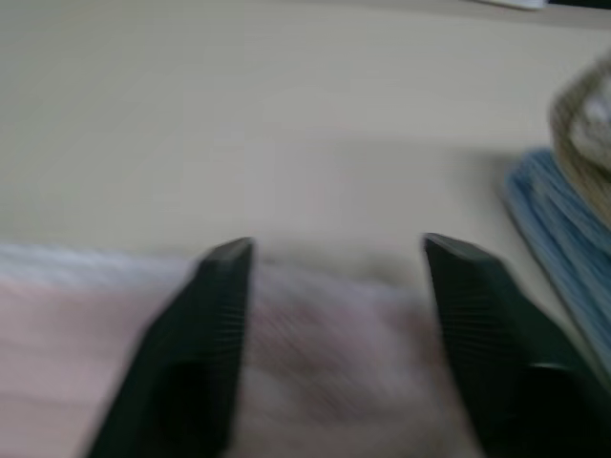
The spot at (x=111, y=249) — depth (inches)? Its depth is about 4.7 in.
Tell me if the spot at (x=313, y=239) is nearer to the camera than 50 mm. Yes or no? no
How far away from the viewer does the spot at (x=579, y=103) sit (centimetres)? About 12.0 cm.
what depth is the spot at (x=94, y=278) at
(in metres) I'd estimate 0.112 m.
